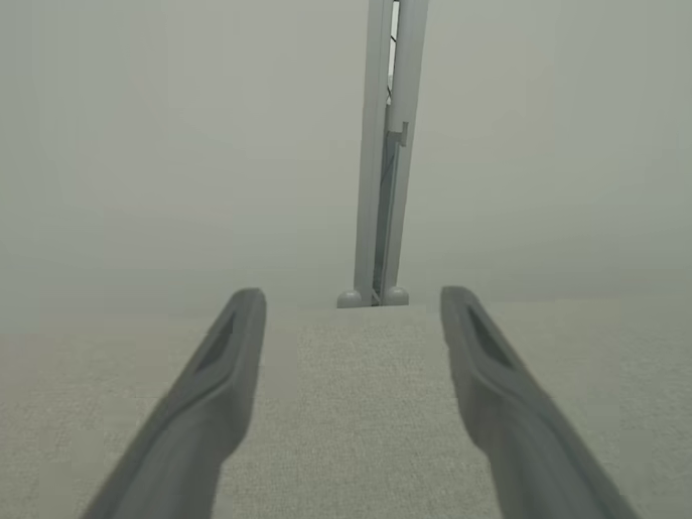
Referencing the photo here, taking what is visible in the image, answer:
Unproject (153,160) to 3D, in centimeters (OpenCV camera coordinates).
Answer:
(-26.3, -13.5, 68.2)

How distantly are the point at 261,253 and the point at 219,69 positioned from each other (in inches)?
10.38

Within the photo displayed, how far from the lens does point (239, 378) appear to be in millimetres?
90

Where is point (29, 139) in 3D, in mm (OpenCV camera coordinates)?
(-417, -158, 655)

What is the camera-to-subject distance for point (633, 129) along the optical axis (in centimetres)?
73.9

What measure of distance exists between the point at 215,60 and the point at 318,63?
134mm

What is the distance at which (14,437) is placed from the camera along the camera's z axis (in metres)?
0.315

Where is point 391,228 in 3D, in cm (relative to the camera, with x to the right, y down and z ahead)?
(7.2, -4.9, 77.0)

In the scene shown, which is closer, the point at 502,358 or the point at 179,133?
the point at 502,358

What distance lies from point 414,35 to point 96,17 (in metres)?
0.404

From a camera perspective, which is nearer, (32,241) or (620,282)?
(32,241)

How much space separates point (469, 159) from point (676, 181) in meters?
0.357

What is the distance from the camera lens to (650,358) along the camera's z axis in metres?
0.417

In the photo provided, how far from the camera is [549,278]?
0.831 m

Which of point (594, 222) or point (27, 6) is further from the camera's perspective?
point (594, 222)

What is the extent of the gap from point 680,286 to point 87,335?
3.070ft

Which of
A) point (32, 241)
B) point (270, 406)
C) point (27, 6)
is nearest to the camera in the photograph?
point (270, 406)

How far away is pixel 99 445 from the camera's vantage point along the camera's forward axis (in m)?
0.309

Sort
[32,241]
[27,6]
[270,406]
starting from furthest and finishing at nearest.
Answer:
[32,241]
[27,6]
[270,406]

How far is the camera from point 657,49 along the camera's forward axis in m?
0.696

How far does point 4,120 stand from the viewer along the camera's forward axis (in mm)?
643

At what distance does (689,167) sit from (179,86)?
2.584ft

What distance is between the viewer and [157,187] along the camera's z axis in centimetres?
69.6
